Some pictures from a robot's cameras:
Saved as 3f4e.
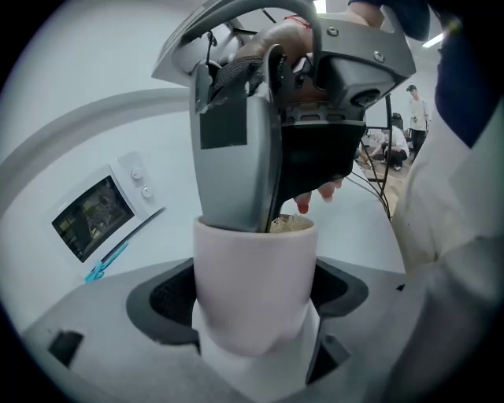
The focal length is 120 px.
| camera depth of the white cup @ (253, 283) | 46 mm |
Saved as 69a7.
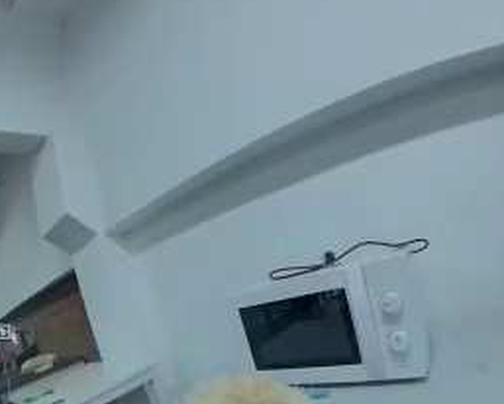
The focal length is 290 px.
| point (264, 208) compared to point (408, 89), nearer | Point (408, 89) |
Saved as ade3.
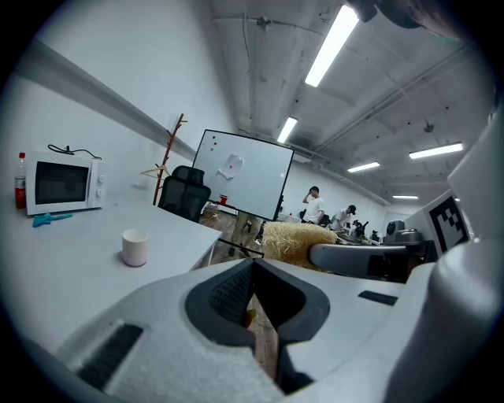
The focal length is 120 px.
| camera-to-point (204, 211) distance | 3217 mm |
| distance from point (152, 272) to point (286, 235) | 397 mm |
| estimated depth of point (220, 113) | 2054 mm |
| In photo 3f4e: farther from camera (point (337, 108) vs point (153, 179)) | Point (153, 179) |
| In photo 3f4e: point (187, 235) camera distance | 245 mm |
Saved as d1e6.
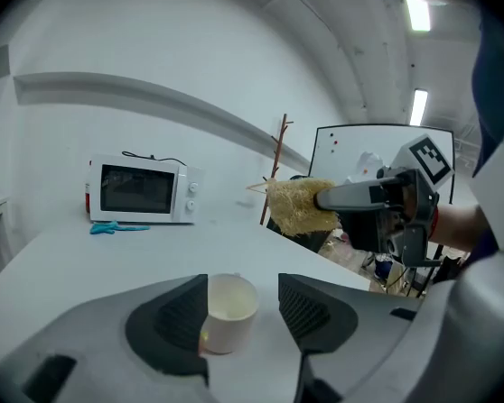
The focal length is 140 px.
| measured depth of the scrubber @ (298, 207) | 157 mm |
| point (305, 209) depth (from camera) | 157 mm |
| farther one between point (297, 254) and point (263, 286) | Point (297, 254) |
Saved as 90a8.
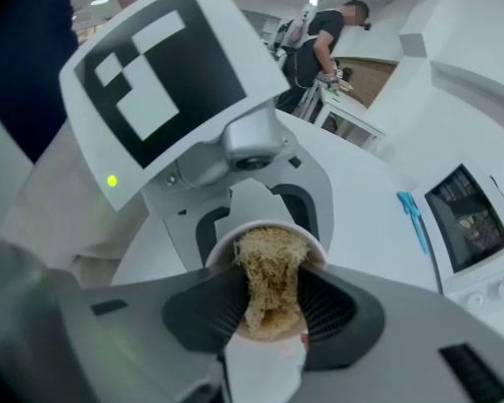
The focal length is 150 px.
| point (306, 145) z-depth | 354 mm |
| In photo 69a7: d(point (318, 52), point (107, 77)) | 1177 mm |
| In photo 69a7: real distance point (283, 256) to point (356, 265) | 607 mm |
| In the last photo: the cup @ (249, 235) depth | 93 mm |
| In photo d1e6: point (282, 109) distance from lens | 1210 mm |
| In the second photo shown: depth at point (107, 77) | 1565 mm |
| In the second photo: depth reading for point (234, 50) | 1128 mm |
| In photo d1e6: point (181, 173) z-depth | 475 mm |
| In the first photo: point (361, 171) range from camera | 272 mm |
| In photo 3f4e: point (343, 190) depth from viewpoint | 229 mm |
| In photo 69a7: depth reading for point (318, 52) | 954 mm |
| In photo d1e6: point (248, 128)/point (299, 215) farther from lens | Point (248, 128) |
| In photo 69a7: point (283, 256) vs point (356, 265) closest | Point (356, 265) |
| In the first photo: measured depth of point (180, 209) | 373 mm |
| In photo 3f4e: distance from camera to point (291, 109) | 88 mm |
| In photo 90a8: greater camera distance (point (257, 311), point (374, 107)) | Point (374, 107) |
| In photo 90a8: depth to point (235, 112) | 65 mm |
